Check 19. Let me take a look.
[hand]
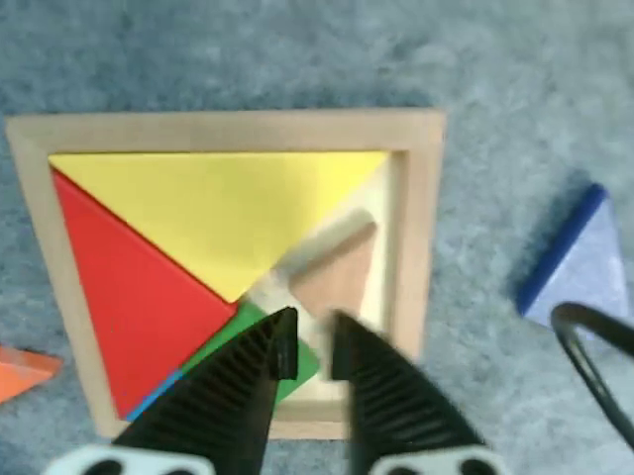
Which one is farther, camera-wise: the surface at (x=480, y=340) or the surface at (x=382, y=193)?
surface at (x=480, y=340)

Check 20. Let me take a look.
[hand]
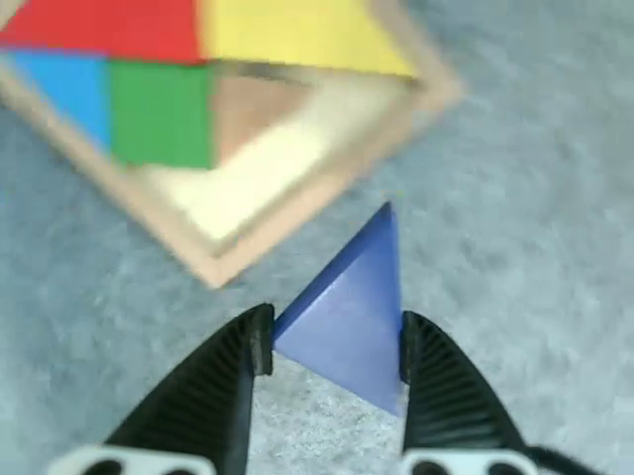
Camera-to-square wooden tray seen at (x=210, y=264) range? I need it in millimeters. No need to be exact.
176

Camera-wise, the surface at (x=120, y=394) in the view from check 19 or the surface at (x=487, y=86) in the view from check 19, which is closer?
surface at (x=487, y=86) in the view from check 19

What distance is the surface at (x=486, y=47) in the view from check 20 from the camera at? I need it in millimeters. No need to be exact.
157

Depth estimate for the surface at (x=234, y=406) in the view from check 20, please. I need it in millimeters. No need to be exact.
90

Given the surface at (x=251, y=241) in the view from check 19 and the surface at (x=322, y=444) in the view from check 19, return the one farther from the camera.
surface at (x=322, y=444) in the view from check 19

